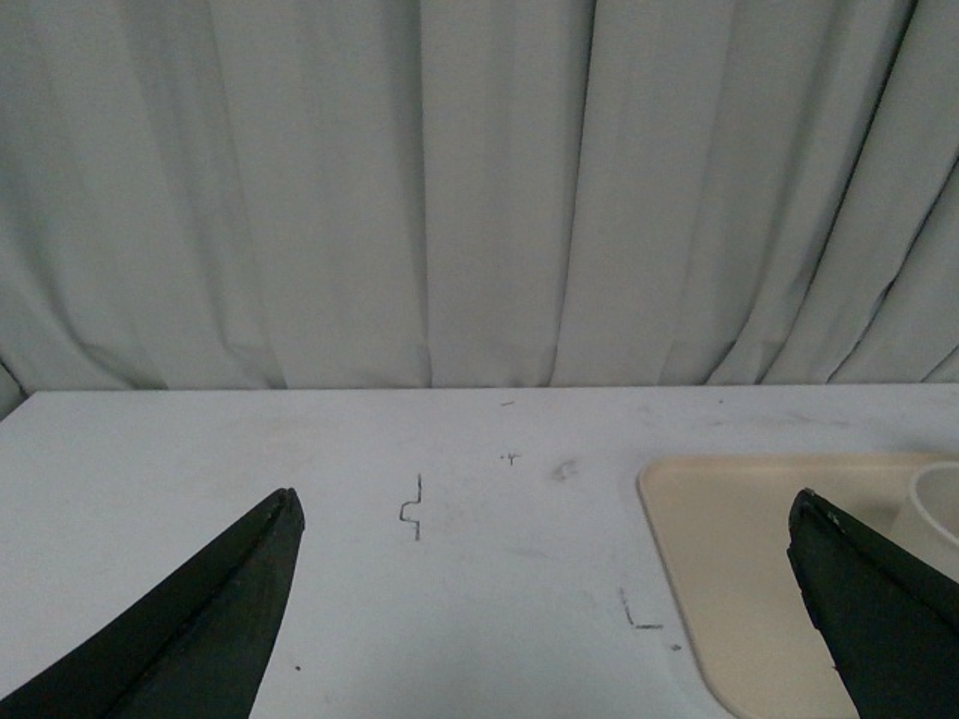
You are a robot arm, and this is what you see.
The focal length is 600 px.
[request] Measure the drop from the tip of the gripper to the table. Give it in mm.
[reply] 257
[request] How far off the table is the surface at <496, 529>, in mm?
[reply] 0
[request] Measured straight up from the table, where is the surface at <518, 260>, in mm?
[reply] 151
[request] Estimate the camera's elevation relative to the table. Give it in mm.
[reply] 326
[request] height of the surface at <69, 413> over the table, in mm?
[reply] 0
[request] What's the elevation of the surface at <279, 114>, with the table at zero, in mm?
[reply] 268
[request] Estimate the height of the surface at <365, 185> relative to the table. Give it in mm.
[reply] 215
